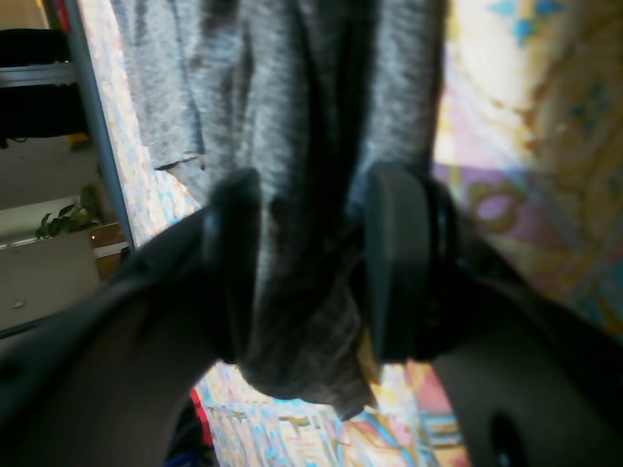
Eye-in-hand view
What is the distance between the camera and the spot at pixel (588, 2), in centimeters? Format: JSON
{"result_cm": 7.8}

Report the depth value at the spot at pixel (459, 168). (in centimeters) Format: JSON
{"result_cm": 9.4}

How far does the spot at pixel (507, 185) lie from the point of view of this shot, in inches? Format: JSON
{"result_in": 3.7}

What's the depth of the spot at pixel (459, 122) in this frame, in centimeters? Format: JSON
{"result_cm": 9.2}

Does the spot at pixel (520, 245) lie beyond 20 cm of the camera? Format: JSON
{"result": false}

